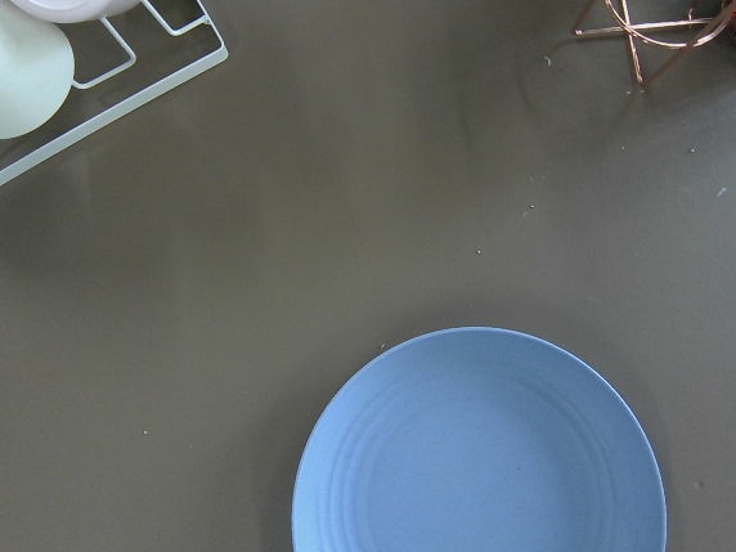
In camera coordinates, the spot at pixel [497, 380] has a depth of 39.2cm.
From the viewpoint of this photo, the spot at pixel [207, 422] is 39.2cm away.
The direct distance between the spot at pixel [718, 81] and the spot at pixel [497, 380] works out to 26.8cm.
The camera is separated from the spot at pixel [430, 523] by 38.6cm.
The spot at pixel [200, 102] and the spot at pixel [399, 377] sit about 23.3cm from each other.
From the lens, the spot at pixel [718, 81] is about 42.4cm away.
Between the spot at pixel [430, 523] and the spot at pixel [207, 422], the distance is 15.8cm.
